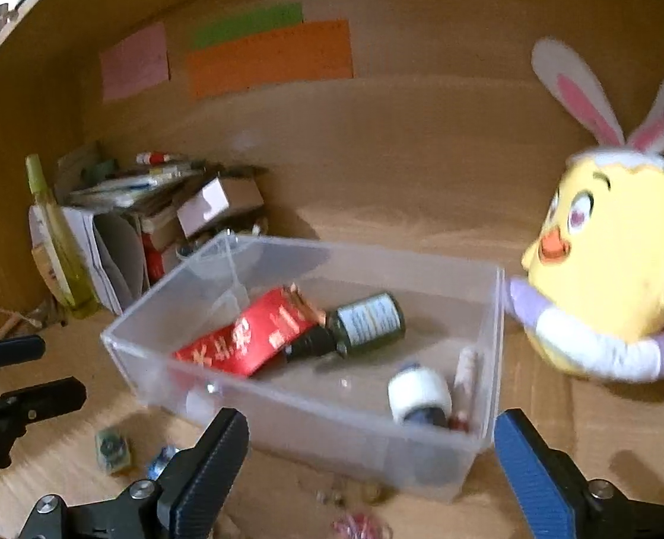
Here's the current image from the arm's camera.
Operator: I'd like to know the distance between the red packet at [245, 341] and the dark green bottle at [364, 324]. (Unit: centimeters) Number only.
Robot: 10.1
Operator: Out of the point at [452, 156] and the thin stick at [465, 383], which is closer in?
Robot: thin stick at [465, 383]
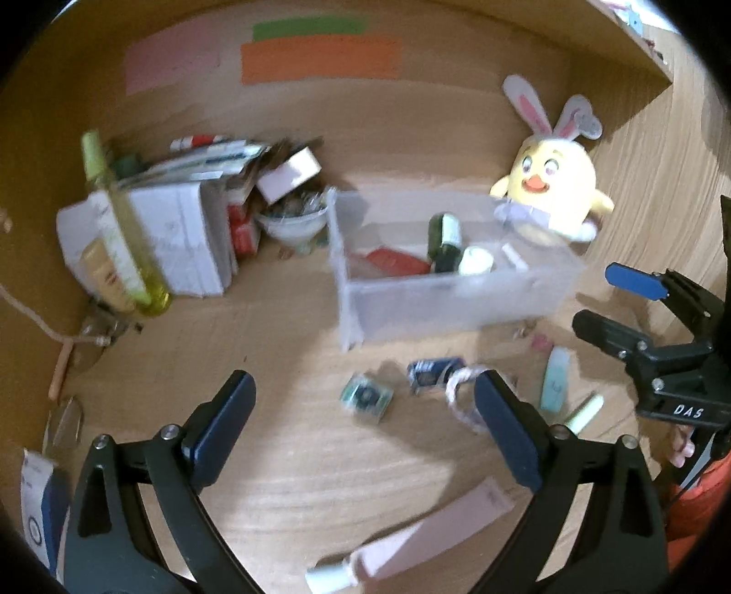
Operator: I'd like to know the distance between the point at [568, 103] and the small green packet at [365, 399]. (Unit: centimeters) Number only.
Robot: 52.6
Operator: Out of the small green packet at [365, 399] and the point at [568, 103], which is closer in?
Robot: small green packet at [365, 399]
